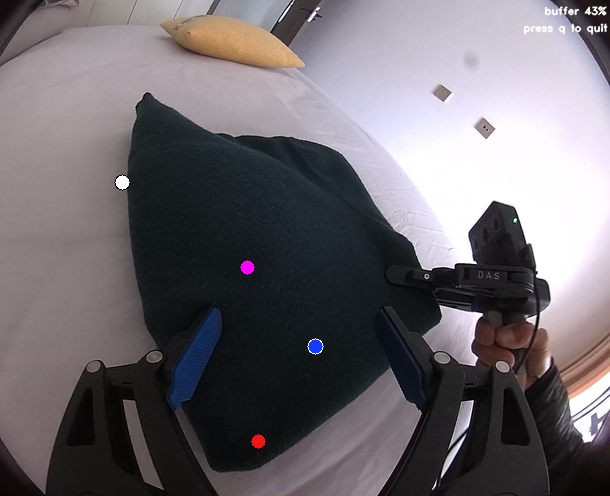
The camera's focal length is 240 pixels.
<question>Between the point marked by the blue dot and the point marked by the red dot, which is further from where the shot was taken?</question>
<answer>My answer is the point marked by the blue dot.</answer>
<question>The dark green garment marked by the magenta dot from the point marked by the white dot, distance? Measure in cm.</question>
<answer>roughly 14.7 cm</answer>
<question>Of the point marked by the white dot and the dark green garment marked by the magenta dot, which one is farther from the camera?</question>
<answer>That's the point marked by the white dot.</answer>
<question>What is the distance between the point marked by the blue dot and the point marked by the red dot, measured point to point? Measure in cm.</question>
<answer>Straight line: 6.4 cm.</answer>
